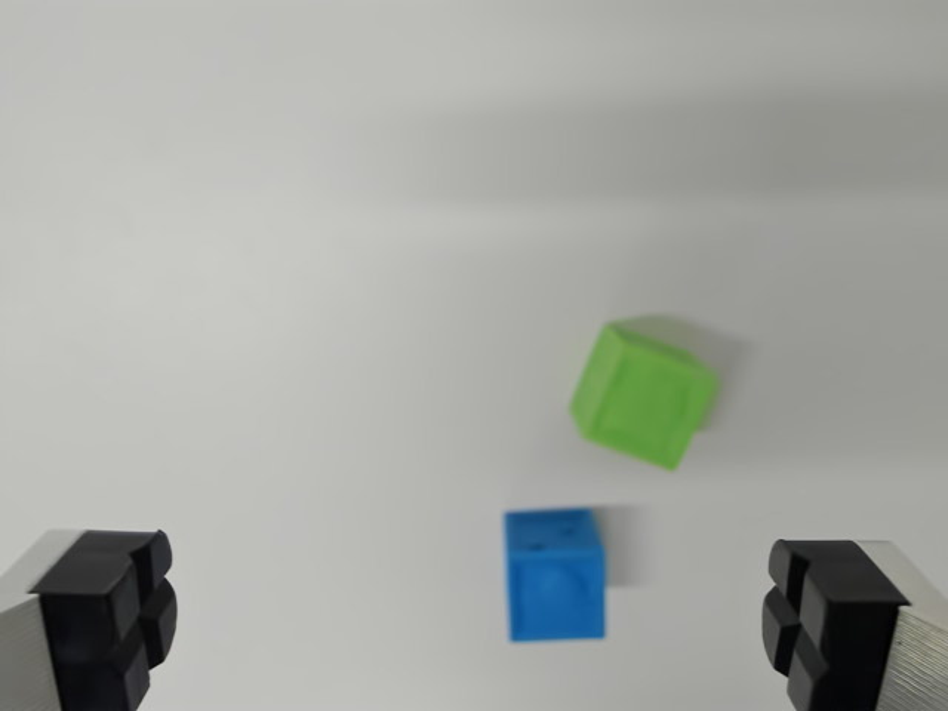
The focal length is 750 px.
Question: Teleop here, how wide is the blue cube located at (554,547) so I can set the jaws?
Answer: 0.053m

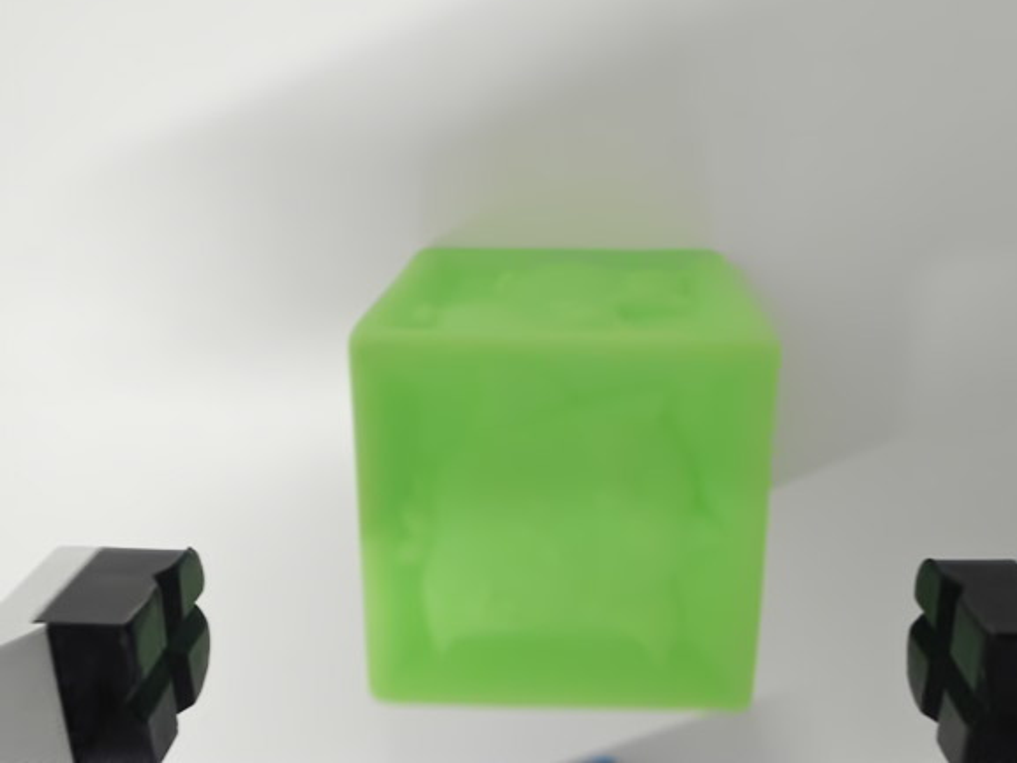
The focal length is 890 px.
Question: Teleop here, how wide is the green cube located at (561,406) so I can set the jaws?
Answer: 0.056m

